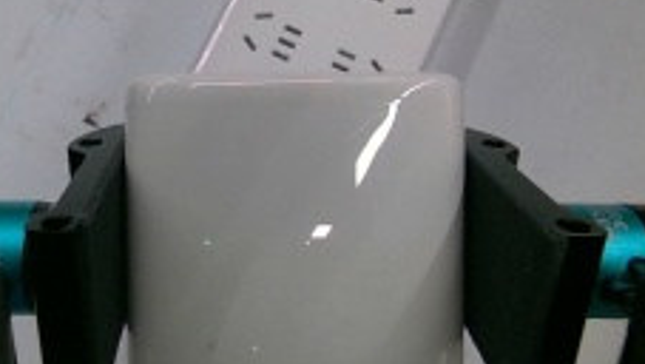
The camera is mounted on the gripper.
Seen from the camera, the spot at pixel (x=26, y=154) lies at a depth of 10.7 inches.
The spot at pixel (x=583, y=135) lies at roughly 11.9 inches from the camera.
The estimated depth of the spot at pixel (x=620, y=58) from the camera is 12.2 inches.
